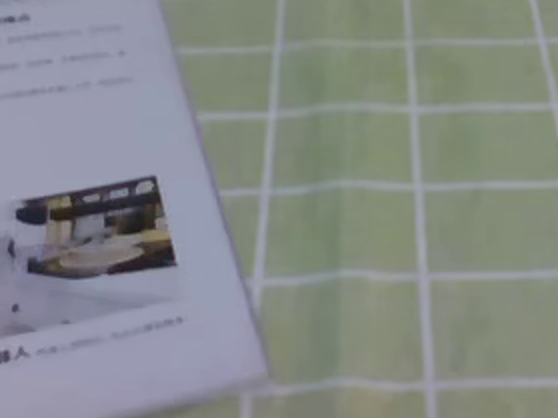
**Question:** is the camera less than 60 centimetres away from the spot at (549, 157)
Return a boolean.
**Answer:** true

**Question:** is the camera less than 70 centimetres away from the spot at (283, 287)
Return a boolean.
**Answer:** true

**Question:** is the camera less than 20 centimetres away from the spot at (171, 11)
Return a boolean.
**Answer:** false

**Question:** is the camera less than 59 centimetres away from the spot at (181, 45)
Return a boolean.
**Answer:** true

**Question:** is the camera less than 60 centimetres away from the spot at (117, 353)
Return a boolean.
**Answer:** true

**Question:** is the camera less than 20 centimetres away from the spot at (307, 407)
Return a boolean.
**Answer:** false

